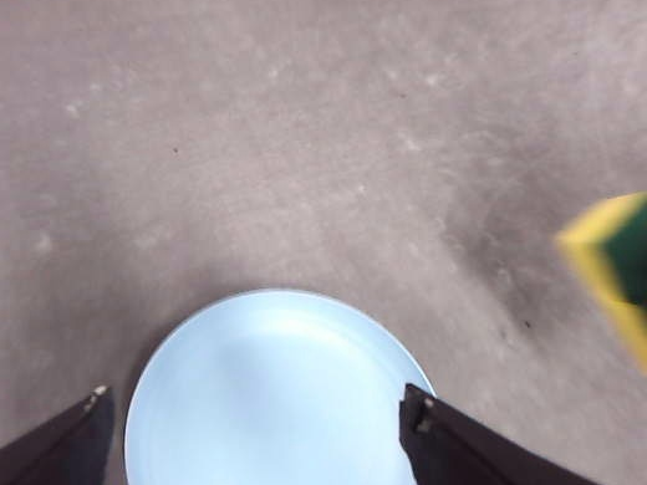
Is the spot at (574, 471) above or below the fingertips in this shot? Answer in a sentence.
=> The spot at (574, 471) appears below the fingertips in the shot.
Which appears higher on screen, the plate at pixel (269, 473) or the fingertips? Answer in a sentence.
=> In the picture, the fingertips appear higher than the plate at pixel (269, 473).
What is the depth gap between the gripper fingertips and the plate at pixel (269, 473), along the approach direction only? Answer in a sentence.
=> The forward distance from the fingertips along the tool axis to the plate at pixel (269, 473) is 17.6 cm.
